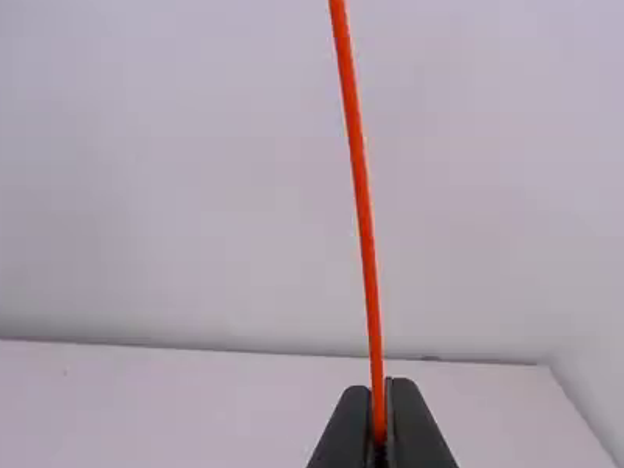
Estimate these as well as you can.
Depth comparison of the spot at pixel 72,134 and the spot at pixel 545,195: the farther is the spot at pixel 545,195.
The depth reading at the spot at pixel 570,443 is 0.810 meters.
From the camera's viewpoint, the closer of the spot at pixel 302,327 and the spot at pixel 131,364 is the spot at pixel 131,364.
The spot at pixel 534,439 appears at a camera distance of 0.785 meters.
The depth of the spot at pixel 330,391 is 0.695 meters.
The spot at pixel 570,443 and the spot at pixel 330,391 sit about 0.364 meters from each other.
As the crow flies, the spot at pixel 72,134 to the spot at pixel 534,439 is 0.658 meters.
